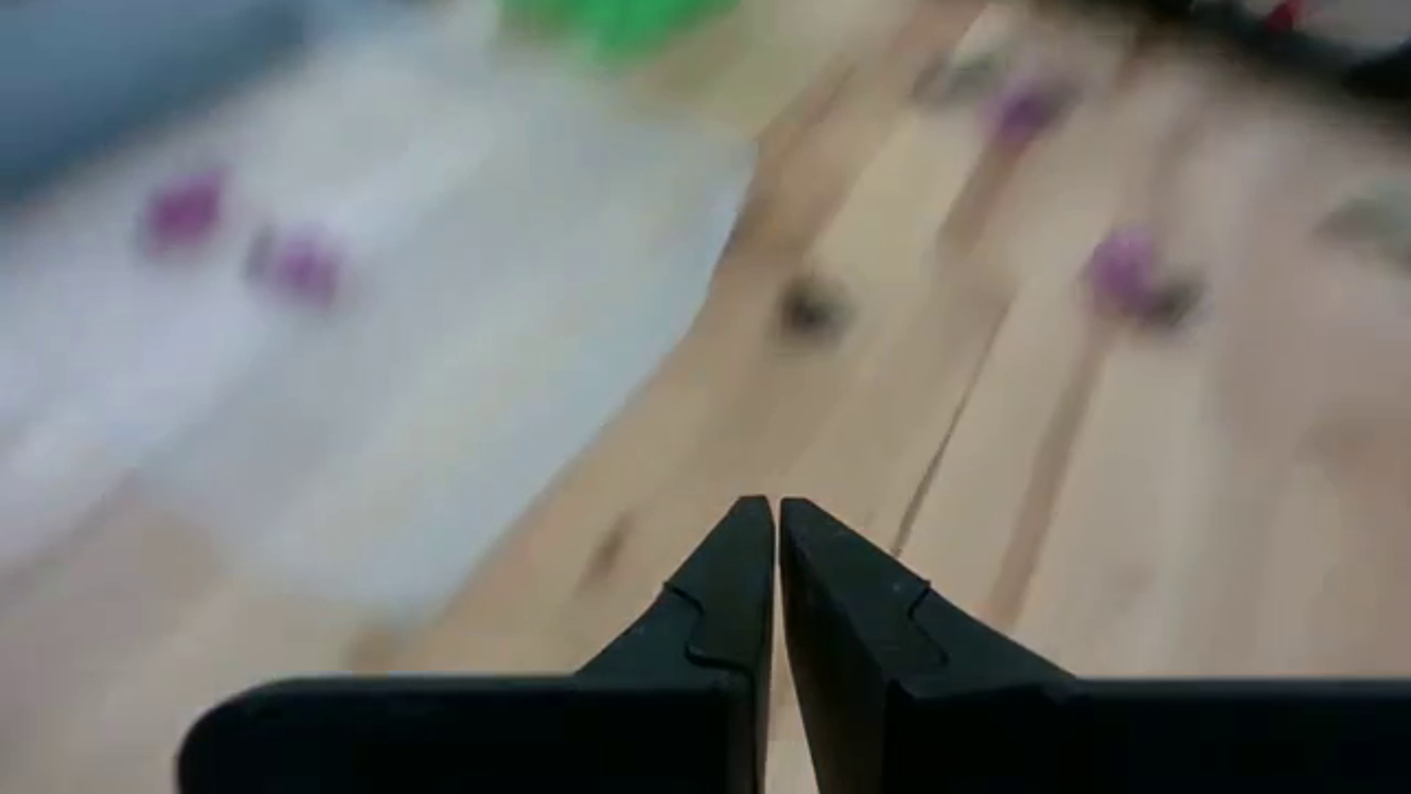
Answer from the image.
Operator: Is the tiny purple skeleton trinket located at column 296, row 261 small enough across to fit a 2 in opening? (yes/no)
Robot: Yes.
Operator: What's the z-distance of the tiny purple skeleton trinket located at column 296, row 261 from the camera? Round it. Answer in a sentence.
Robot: The z-distance from the camera to the tiny purple skeleton trinket located at column 296, row 261 is 28 cm.
